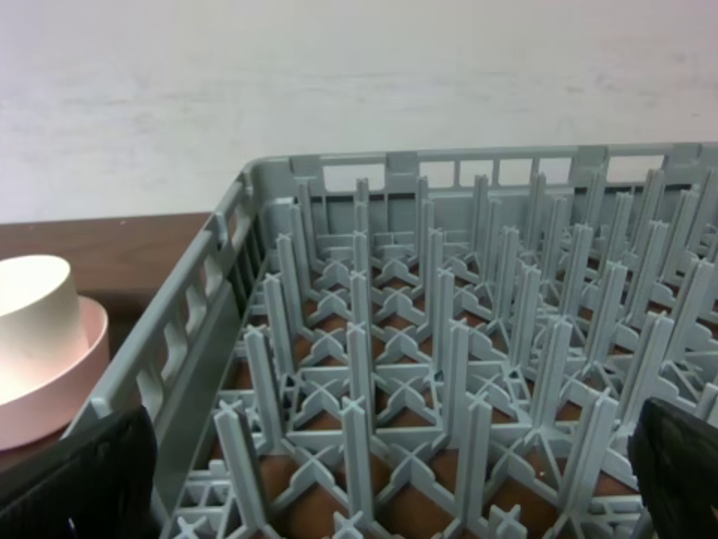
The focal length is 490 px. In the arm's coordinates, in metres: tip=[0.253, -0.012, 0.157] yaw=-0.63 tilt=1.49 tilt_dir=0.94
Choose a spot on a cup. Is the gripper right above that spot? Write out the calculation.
Cup: pixel (38, 345)
Going straight down, the gripper lands: below the picture
Error right in the picture ≈ -0.216 m
Error up in the picture ≈ 0.166 m
Picture right, in the arm's axes = (cos(yaw), sin(yaw)) = (cos(-0.63), sin(-0.63)) = (0.808, -0.589)
Picture up, in the arm's axes = (-sin(yaw), cos(yaw)) = (0.589, 0.808)
Move = error right × picture right + error up × picture up = -0.216 × (0.808, -0.589) + 0.166 × (0.589, 0.808) = (-0.077, 0.261) m
Target = tip + move = (0.253, -0.012) + (-0.077, 0.261) = (0.176, 0.249) m
Distance to move = √((-0.077)² + 0.261²) = 0.272 m
Lined up (within 0.02 m)? 0.272 ≥ 0.02, so no
